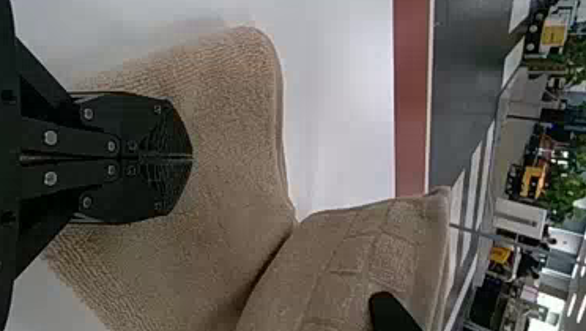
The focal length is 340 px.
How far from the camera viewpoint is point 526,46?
7308 millimetres

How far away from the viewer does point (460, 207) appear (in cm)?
499.8

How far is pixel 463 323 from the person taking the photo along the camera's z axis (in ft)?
25.359

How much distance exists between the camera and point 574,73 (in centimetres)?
693.4

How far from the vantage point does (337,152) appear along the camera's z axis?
1.265ft

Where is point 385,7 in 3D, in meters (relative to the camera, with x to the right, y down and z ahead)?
(0.110, -0.188, 0.395)

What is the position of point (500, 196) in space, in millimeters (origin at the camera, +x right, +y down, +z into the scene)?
(4990, 741, 7994)

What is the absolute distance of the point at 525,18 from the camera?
21.663 feet

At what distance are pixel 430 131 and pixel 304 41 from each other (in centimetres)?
324.2

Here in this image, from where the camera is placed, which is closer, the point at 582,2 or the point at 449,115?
the point at 449,115

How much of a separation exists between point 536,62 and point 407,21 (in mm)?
6755

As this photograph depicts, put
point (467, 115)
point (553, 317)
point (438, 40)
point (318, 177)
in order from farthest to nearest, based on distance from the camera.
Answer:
1. point (553, 317)
2. point (467, 115)
3. point (438, 40)
4. point (318, 177)

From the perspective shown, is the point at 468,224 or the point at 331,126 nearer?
the point at 331,126

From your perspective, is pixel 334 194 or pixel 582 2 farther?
pixel 582 2

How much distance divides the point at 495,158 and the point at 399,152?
4797 millimetres

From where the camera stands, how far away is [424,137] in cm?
310.7

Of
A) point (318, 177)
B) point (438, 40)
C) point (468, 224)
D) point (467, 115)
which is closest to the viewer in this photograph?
point (318, 177)

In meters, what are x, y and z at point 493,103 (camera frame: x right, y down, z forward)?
(3.419, -1.059, 5.619)

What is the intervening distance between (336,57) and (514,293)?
10192mm

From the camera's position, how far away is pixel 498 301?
801.9 cm

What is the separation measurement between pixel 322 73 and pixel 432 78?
299.5 cm

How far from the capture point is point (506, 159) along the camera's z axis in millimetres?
7609

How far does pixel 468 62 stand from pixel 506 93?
9.194 feet
